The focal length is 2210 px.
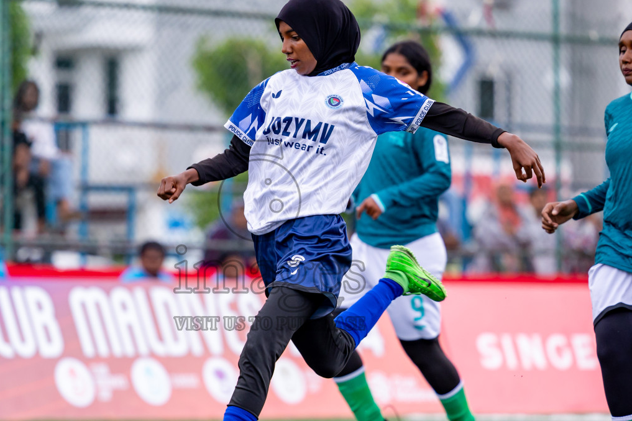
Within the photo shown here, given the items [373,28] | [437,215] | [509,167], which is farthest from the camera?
[509,167]

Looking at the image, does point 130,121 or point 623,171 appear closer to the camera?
point 623,171

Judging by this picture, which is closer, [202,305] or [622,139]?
[622,139]

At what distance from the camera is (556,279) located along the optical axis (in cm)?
1978

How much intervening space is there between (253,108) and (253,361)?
120cm

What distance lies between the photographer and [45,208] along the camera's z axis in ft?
69.5

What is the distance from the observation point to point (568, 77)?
2613 centimetres

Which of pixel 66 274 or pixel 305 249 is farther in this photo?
pixel 66 274

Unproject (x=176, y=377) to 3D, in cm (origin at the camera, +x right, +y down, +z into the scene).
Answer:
(-113, 135, 1784)

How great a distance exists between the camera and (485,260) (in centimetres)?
2368

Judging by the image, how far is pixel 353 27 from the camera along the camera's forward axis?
29.3ft

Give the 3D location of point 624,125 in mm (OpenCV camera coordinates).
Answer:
(1329, -366, 9589)

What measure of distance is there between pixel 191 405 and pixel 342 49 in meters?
9.18

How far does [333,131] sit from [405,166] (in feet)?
11.9

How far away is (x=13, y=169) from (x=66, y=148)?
4187 mm

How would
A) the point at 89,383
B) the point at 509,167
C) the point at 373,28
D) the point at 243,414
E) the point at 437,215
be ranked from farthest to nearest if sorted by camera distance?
the point at 509,167
the point at 373,28
the point at 89,383
the point at 437,215
the point at 243,414

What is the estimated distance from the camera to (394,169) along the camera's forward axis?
12351 millimetres

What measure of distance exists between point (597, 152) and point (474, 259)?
295cm

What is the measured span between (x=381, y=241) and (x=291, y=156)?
3.51 metres

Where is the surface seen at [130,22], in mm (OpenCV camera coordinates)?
(-1884, -1919, 22520)

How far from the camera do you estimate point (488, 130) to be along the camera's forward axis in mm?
8449

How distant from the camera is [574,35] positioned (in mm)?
22503

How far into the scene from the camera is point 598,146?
25615 mm
